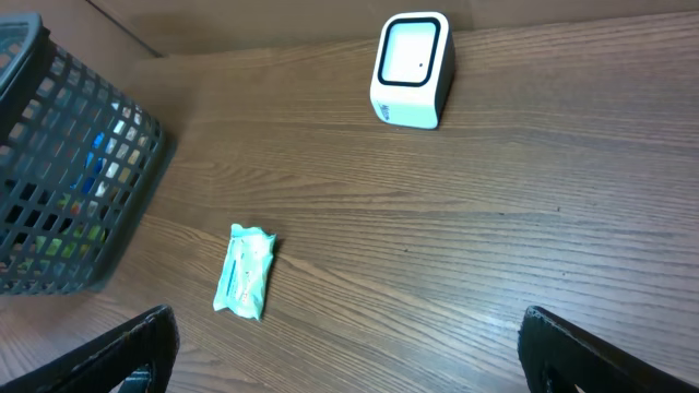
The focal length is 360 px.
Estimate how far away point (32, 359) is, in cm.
67.8
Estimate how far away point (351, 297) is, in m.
0.439
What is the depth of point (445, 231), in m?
0.417
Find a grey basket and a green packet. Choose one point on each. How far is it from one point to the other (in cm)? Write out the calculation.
Grey basket: pixel (83, 147), depth: about 55.7 cm
Green packet: pixel (241, 289), depth: about 48.7 cm
Difference in the image plane: about 34.2 cm
Depth difference = 55.7 - 48.7 = 7.0 cm
Distance = sqrt(difference in the image plane^2 + depth difference^2) = sqrt(34.2^2 + 7.0^2) = 34.9 cm
